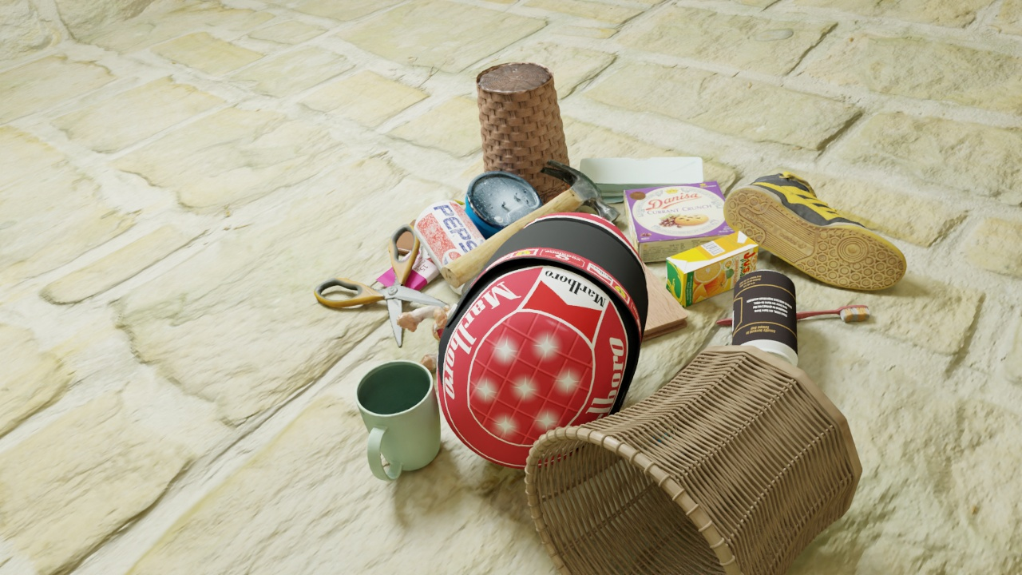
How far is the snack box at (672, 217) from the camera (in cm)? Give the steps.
Endpoints: (629, 228), (724, 212)
Real size ≈ 14.2 cm
Size in the image = √((724 − 629)² + (228 − 212)²) = 96 px
Focal length ≈ 730 px
Distance = focal length × real size / size in the image = 730 × 14.2 / 96 = 108.0 cm
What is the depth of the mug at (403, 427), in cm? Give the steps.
Endpoints: (395, 360), (395, 479)
Real size ≈ 12.8 cm
Size in the image = 479 − 360 = 119 px
Distance = focal length × real size / size in the image = 730 × 12.8 / 119 = 78.5 cm
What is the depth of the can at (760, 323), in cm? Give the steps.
Endpoints: (744, 275), (796, 365)
Real size ≈ 12.2 cm
Size in the image = √((796 − 744)² + (365 − 275)²) = 104 px
Distance = focal length × real size / size in the image = 730 × 12.2 / 104 = 85.6 cm
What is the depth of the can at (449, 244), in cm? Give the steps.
Endpoints: (428, 206), (461, 256)
Real size ≈ 8.5 cm
Size in the image = √((461 − 428)² + (256 − 206)²) = 60 px
Distance = focal length × real size / size in the image = 730 × 8.5 / 60 = 103.4 cm
